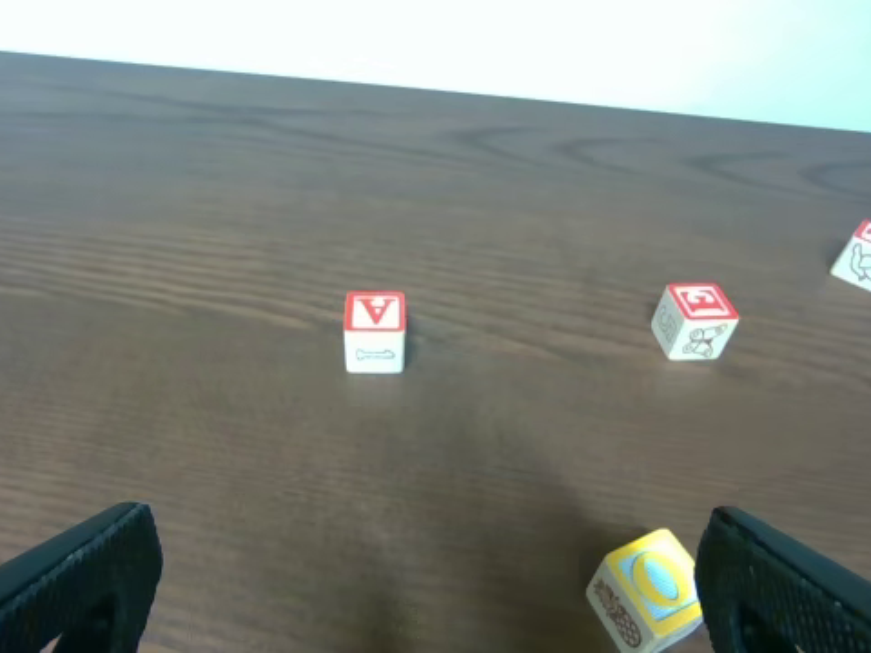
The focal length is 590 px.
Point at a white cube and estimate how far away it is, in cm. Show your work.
Pixel: (376, 307)
Endpoints: (375, 291), (375, 372)
Apparent size = 372 − 291 = 81 px
True size ≈ 4.2 cm
Distance = focal length × true size ÷ apparent size = 590 × 4.2 ÷ 81 = 30.6 cm
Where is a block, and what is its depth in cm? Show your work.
Pixel: (695, 318)
Endpoints: (652, 321), (737, 321)
Apparent size = 737 − 652 = 85 px
True size ≈ 4.4 cm
Distance = focal length × true size ÷ apparent size = 590 × 4.4 ÷ 85 = 30.5 cm
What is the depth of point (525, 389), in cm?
30.5
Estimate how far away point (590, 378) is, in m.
0.313
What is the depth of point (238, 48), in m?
0.589
